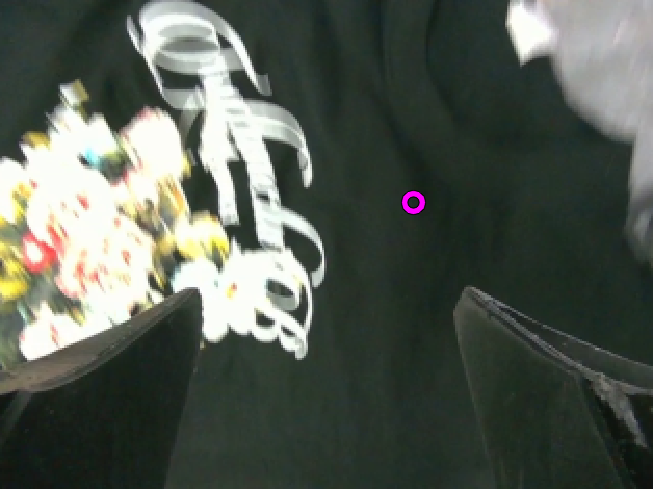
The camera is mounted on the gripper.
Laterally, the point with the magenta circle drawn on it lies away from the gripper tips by 5.0 centimetres right.
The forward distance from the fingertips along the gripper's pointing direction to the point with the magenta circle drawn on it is 10.7 centimetres.
